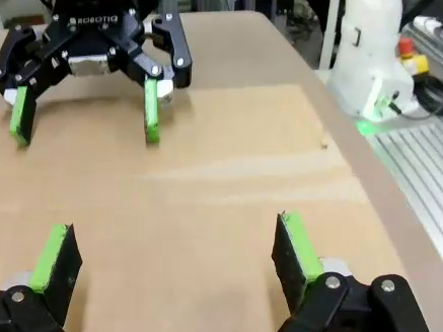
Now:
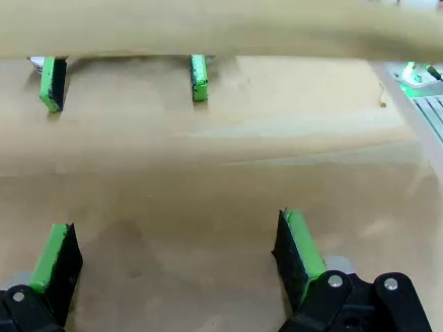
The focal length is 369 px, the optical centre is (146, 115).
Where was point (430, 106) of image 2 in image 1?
[391, 141]
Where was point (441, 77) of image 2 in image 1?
[402, 112]
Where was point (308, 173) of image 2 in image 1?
[249, 211]
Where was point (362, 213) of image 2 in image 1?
hidden
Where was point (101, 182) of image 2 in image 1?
[61, 219]
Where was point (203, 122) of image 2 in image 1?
[154, 166]
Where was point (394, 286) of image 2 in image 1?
on the gripper
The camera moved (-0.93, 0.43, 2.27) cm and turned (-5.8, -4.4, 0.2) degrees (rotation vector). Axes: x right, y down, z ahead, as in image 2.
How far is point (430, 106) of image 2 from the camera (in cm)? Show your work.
In image 1: (391, 141)
Lens distortion: too large to triangulate
Estimated depth: about 51.5 cm
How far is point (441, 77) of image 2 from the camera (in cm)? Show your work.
In image 1: (402, 112)
Lens distortion: too large to triangulate
Estimated depth: about 52.9 cm
